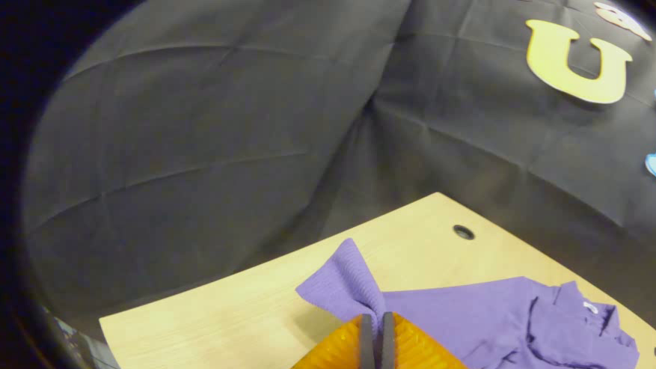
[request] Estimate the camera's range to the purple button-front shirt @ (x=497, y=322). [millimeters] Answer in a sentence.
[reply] In this image, the depth of the purple button-front shirt @ (x=497, y=322) is roughly 229 mm.
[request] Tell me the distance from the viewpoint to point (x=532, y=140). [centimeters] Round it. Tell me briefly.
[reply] The depth of point (x=532, y=140) is 46 cm.
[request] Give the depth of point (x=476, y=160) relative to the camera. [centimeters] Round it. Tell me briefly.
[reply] The camera sees point (x=476, y=160) at a depth of 61 cm.
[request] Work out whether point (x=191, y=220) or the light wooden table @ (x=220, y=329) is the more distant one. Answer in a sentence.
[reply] Of the two, point (x=191, y=220) and the light wooden table @ (x=220, y=329), the farther is point (x=191, y=220).
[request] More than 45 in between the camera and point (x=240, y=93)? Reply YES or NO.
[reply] NO
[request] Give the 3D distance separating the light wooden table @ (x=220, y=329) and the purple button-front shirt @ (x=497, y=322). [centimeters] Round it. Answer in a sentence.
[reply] Taking depth into account, the light wooden table @ (x=220, y=329) and the purple button-front shirt @ (x=497, y=322) are 38 cm apart.
